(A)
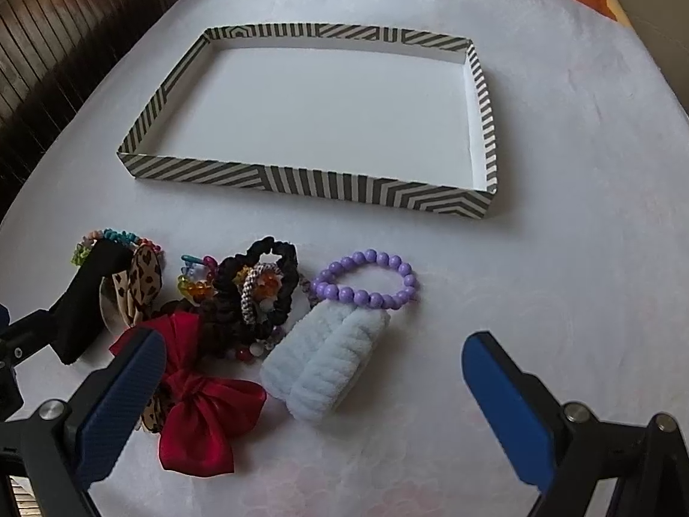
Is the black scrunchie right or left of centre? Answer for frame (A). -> left
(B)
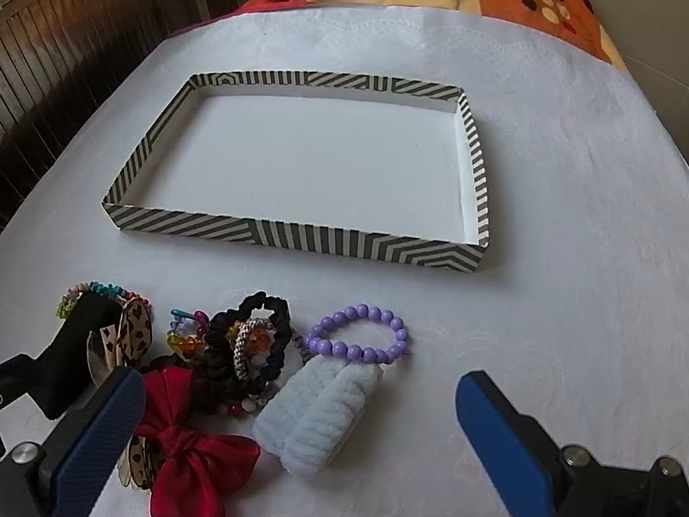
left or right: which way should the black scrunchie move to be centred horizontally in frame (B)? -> right
